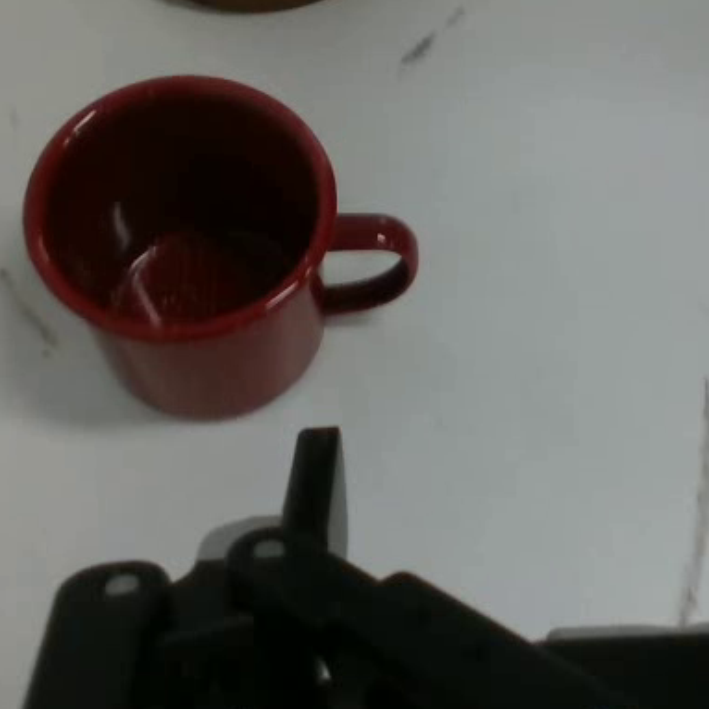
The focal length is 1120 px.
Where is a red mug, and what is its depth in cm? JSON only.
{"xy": [182, 223], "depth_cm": 45.5}
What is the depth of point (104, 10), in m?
0.509
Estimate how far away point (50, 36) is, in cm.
50.2
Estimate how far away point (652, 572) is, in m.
0.413
